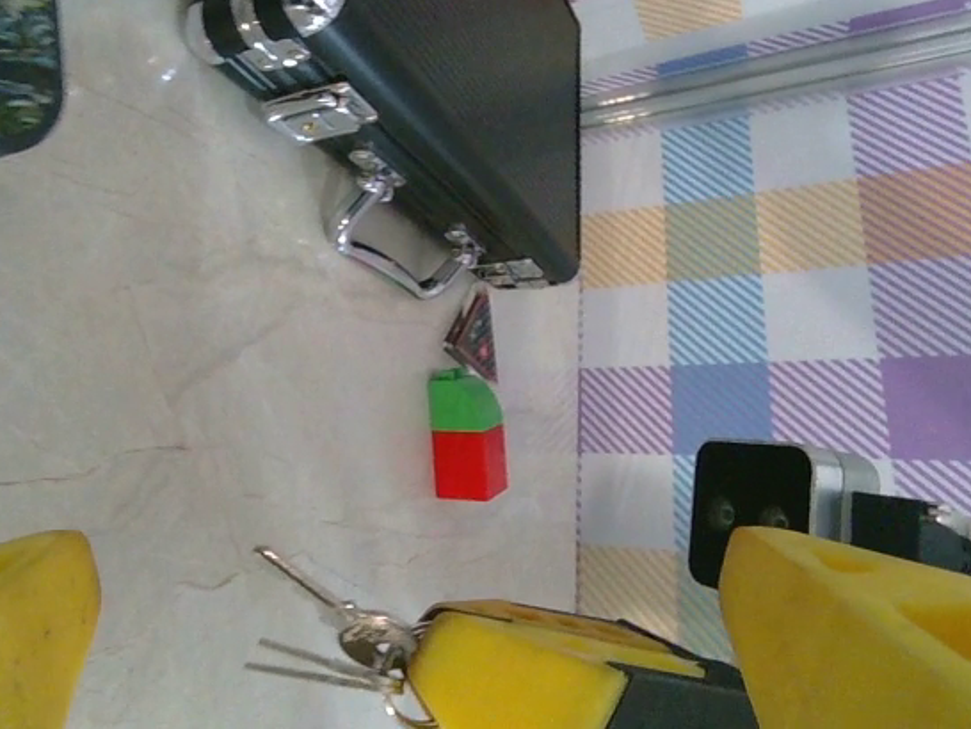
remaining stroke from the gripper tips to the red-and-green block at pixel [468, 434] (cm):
25.0
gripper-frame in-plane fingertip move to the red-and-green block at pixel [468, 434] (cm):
right 3.8, down 16.4
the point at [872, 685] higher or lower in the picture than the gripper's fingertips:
lower
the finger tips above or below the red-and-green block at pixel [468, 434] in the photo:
below
